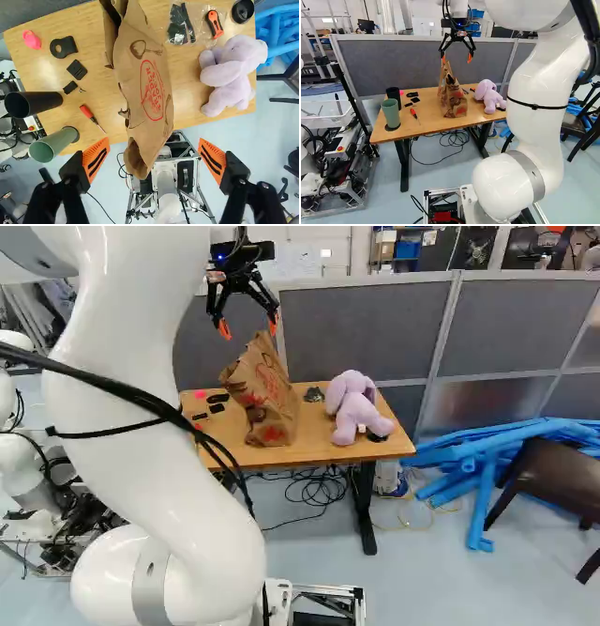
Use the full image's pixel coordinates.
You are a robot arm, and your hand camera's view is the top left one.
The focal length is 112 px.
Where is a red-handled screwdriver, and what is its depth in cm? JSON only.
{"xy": [89, 113], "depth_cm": 51.2}
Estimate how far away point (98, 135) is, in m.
0.565
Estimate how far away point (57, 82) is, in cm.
48.4
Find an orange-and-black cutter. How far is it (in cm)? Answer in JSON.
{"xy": [215, 24], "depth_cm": 44.6}
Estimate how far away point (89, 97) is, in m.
0.511
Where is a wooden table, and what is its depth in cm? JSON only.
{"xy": [100, 119], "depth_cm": 54.2}
